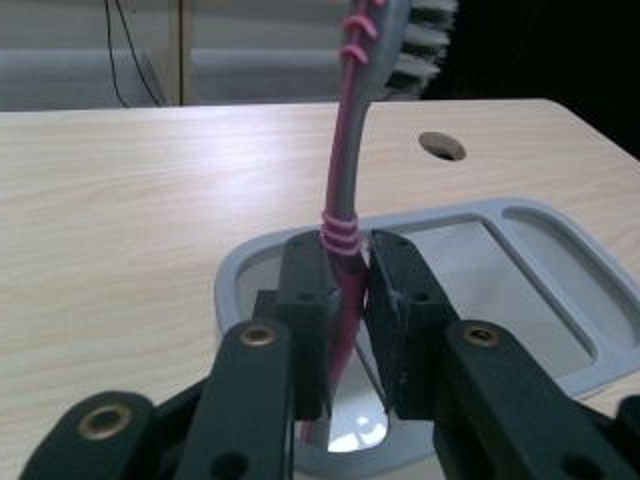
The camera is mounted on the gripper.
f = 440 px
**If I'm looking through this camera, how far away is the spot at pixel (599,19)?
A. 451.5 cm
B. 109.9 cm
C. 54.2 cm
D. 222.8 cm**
B

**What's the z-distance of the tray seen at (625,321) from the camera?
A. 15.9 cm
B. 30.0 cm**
A

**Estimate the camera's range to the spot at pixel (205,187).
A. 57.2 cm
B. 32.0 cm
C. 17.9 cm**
B

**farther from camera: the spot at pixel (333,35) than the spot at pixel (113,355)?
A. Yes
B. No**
A

